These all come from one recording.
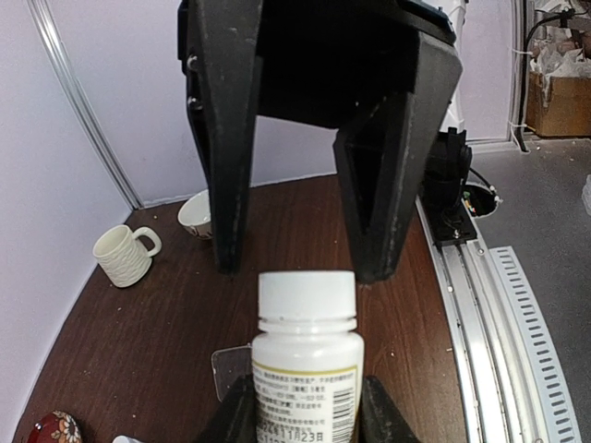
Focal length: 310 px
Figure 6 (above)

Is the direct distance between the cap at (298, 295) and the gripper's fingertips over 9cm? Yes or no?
No.
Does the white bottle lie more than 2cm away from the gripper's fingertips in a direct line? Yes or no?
Yes.
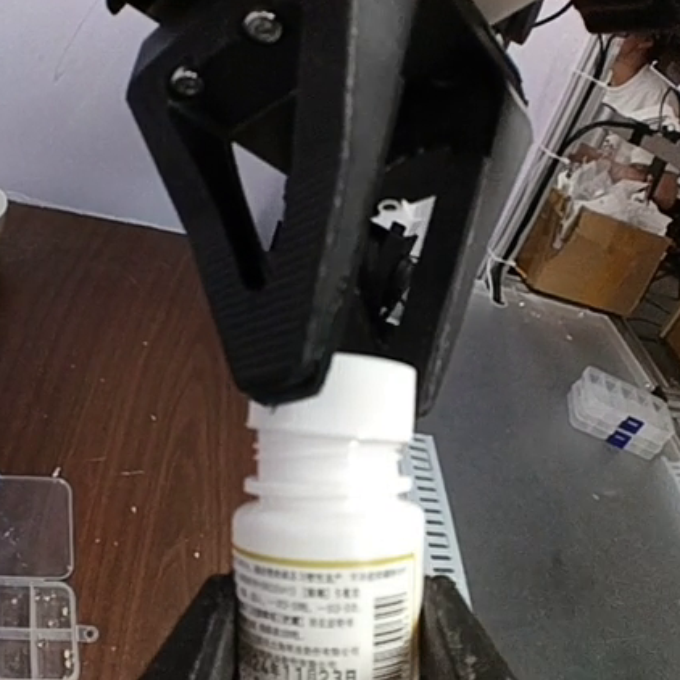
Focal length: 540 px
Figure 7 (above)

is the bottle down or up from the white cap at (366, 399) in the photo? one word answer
Down.
